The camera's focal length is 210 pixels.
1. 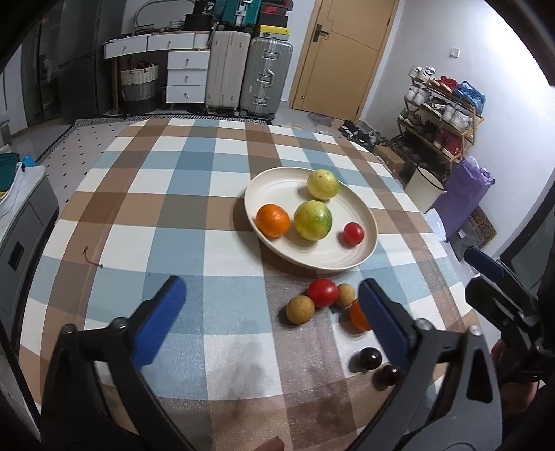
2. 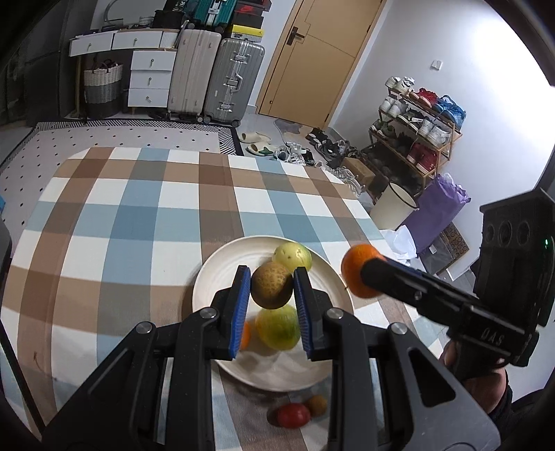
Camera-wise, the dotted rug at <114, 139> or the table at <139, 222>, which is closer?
The table

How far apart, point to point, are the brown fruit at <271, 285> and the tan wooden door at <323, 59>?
Around 245.9 centimeters

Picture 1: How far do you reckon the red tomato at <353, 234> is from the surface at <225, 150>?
Around 28.7 centimeters

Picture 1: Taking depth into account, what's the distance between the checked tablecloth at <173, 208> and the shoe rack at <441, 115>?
Around 166.4 centimeters

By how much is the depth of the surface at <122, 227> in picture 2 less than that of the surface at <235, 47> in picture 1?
101.6 centimeters

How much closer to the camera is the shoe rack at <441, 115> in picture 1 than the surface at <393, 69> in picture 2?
48.1 centimeters

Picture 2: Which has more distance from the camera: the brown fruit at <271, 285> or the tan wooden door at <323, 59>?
The tan wooden door

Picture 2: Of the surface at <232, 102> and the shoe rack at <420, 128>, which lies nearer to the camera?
The shoe rack at <420, 128>

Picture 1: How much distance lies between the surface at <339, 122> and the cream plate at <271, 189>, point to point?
Around 233.8 centimeters

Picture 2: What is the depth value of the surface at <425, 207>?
Around 111.3 centimeters

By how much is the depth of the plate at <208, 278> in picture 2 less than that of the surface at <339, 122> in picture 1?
202.7 centimeters

